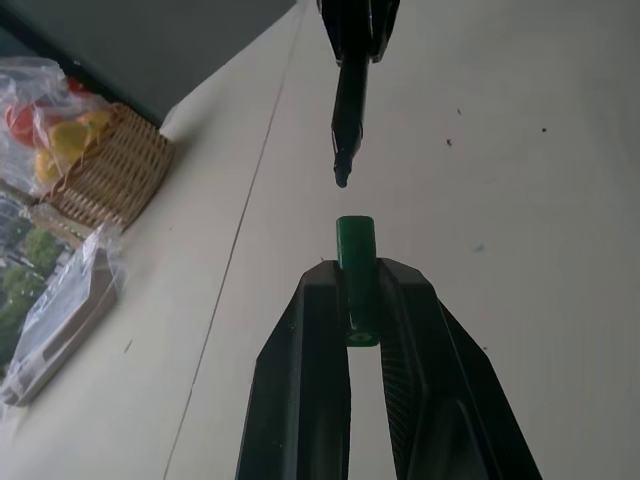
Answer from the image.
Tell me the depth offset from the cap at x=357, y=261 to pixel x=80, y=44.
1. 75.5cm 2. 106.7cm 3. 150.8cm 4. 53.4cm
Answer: 1
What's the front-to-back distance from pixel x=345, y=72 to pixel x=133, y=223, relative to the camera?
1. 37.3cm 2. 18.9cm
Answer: 1
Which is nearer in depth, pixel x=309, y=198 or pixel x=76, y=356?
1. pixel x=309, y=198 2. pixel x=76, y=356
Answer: 1
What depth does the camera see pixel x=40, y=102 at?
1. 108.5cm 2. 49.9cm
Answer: 2
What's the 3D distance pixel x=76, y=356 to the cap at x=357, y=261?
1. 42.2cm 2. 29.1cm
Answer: 1
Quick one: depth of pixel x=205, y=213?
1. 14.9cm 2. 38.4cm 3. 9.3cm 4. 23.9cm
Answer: 2
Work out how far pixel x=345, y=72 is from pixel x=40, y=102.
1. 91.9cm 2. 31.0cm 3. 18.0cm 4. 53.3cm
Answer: 4
